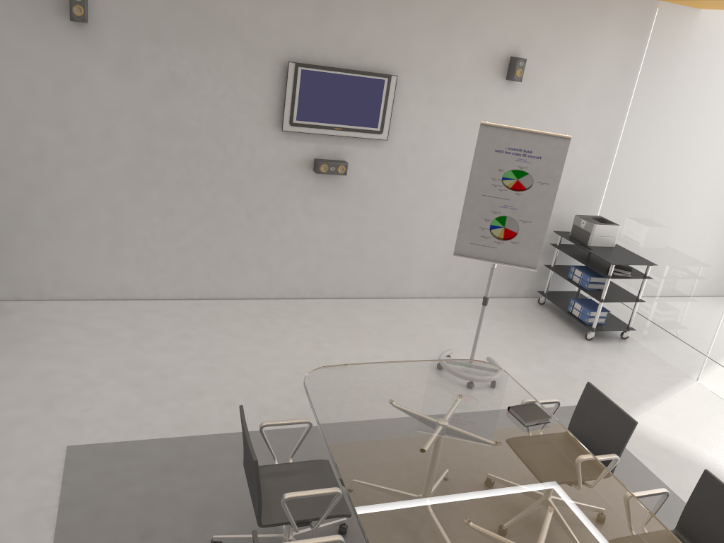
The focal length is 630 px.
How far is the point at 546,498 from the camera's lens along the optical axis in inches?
113

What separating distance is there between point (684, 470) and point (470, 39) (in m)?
4.04

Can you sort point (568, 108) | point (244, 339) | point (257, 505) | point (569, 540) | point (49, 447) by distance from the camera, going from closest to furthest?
point (569, 540)
point (257, 505)
point (49, 447)
point (244, 339)
point (568, 108)

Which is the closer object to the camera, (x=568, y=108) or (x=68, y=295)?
(x=68, y=295)

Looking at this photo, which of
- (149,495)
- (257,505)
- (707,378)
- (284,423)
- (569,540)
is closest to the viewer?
(569,540)

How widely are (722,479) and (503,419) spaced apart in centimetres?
217

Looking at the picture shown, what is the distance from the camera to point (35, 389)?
4279mm

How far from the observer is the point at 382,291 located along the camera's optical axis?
6.59 m

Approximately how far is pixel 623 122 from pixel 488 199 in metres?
2.89

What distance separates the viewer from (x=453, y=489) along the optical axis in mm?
2834

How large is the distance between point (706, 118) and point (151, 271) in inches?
208

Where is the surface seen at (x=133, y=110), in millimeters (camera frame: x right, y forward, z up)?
(-1869, 5139, 1318)

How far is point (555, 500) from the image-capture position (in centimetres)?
286

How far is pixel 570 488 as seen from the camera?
2.96 metres

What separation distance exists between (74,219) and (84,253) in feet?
1.03

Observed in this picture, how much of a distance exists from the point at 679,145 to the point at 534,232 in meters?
2.32

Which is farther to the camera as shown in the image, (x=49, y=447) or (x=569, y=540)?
(x=49, y=447)

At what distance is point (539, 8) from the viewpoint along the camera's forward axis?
593 centimetres

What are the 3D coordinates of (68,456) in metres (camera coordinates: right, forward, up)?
(-1.74, 3.71, -1.09)

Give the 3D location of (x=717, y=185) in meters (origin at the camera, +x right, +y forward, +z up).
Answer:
(3.21, 5.65, 0.77)

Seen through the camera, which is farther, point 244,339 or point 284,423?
point 244,339

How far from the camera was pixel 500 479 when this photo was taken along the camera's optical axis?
2948 mm

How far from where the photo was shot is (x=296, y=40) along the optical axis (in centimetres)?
534
